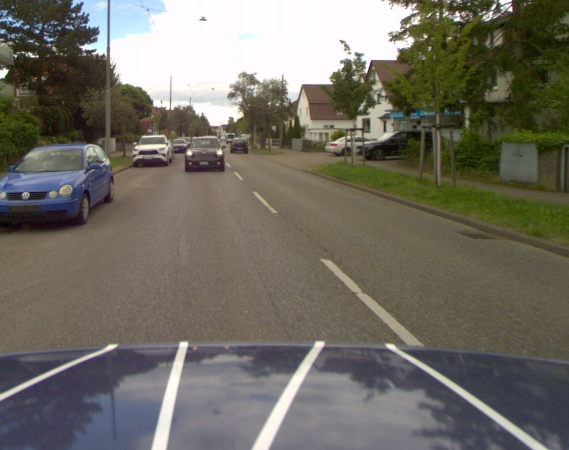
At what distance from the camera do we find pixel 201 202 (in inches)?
395

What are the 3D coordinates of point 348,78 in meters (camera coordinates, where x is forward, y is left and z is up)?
(16.70, -2.49, 5.96)

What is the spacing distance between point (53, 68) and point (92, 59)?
9.13m

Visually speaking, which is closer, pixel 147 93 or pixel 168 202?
pixel 168 202

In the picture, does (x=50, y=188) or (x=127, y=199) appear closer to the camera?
(x=50, y=188)

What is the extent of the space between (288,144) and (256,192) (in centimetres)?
3698

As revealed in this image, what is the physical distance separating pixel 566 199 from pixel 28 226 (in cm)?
1273

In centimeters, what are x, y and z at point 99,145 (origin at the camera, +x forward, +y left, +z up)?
(3457, 1747, 710)

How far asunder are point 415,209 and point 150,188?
7377 millimetres

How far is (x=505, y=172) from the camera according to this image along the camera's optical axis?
1387cm

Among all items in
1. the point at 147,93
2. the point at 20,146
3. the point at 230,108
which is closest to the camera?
the point at 20,146

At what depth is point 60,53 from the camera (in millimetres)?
27521

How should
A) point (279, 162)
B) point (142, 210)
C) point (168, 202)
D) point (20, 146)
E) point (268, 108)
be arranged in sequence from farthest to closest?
point (268, 108) > point (279, 162) > point (20, 146) > point (168, 202) > point (142, 210)

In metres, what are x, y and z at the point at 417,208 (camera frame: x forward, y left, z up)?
(10.30, -2.84, 0.47)

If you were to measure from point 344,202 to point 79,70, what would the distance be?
29.9 m

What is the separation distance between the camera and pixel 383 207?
10.9 metres

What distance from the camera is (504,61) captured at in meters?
19.5

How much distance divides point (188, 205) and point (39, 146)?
42.4 ft

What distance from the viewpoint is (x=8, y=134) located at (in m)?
14.5

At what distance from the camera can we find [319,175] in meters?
17.3

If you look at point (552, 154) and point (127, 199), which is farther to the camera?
point (552, 154)

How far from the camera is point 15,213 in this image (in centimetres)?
578

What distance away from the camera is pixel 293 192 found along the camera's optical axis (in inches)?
502
